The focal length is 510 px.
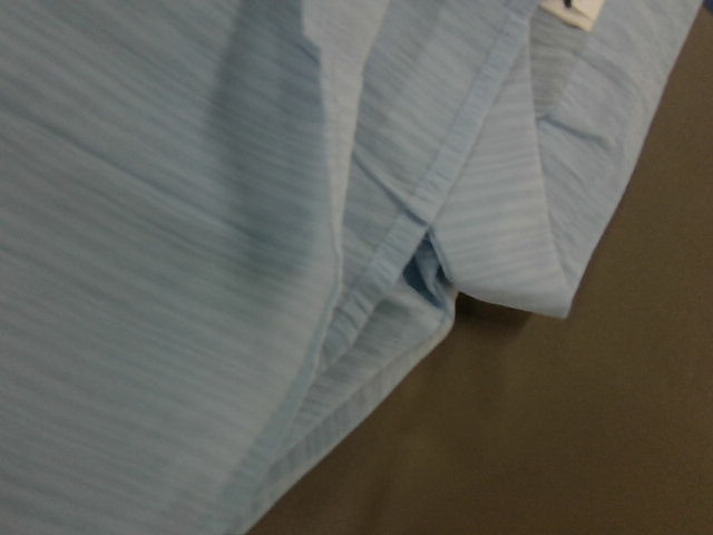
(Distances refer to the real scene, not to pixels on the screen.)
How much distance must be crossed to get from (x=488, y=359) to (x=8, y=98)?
16.3 cm

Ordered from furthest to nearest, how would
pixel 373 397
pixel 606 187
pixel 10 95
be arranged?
pixel 606 187 > pixel 373 397 > pixel 10 95

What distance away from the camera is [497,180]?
0.170 m

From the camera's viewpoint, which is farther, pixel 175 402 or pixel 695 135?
pixel 695 135

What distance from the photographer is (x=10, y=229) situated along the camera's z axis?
0.134 meters

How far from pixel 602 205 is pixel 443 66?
77 millimetres

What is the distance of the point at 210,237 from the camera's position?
14.7 cm

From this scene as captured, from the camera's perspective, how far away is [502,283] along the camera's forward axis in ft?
0.532

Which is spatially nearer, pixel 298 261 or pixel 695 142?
pixel 298 261

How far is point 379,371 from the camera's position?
0.165 m

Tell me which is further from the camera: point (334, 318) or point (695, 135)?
point (695, 135)

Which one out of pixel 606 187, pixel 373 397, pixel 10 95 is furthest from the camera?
pixel 606 187

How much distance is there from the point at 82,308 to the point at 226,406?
4.8 centimetres

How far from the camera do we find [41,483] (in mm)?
137

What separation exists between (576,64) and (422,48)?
6.0 centimetres

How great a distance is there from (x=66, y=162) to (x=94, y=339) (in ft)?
0.158

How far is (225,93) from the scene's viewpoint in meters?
0.149

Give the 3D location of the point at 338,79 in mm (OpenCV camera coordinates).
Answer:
(-6, -57, 159)

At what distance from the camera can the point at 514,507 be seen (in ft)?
0.599

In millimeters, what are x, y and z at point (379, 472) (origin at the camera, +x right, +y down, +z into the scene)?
(7, 67, 168)

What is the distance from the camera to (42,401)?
0.137 meters

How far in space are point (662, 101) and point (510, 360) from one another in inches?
4.59

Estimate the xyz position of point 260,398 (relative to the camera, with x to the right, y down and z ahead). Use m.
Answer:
(-0.029, 0.039, 0.153)
